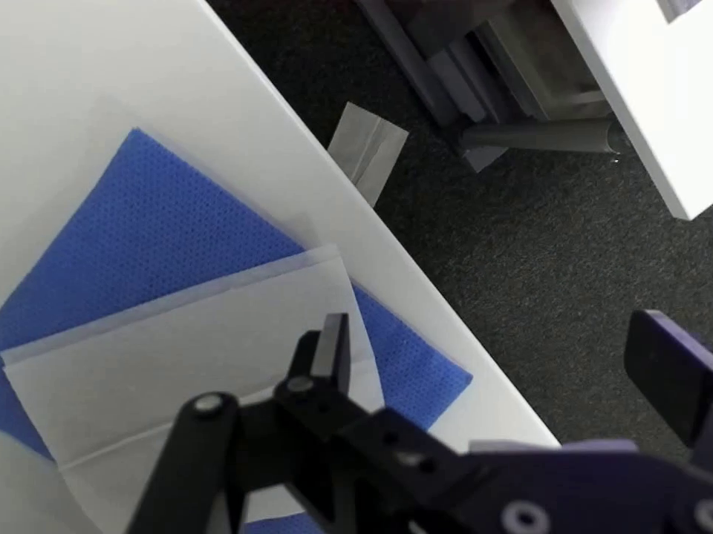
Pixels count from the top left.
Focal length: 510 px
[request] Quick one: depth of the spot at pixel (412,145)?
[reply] 118.9 centimetres.
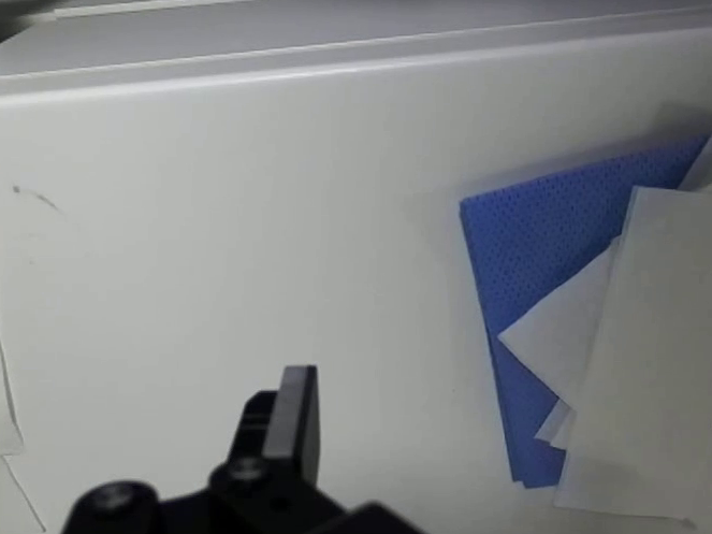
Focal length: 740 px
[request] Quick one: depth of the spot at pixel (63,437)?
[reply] 39.4 centimetres.
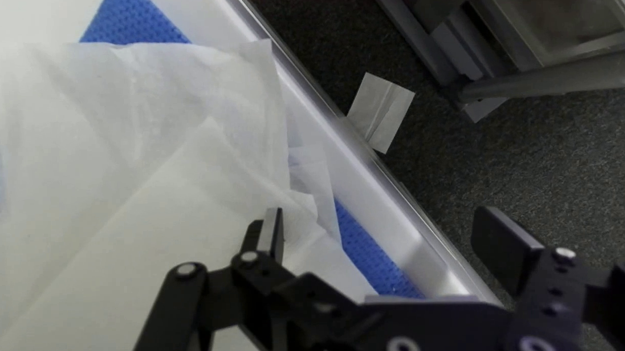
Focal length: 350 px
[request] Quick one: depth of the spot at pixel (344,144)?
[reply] 17.1 centimetres.
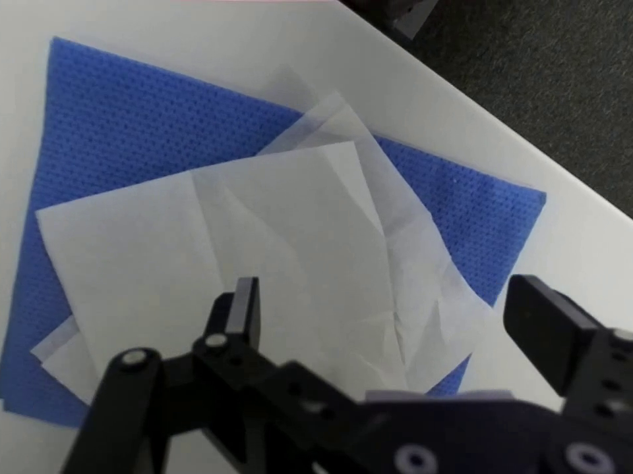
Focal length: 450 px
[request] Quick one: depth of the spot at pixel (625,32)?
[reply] 119.6 centimetres.
